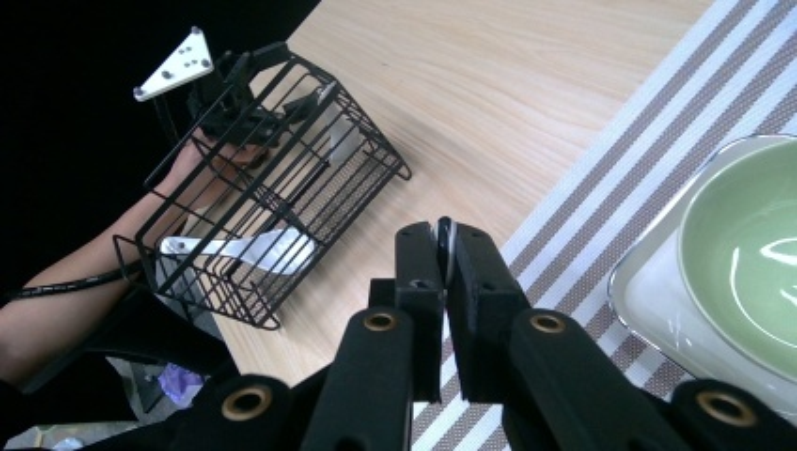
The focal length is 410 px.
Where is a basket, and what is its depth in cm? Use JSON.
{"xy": [341, 173], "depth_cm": 44.0}
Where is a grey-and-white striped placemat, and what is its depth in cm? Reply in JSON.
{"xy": [715, 98], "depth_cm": 28.9}
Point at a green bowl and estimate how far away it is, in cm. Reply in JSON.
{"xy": [737, 237], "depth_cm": 22.3}
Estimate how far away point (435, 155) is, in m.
0.392
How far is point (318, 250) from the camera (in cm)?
37.3
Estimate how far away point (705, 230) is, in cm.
21.2
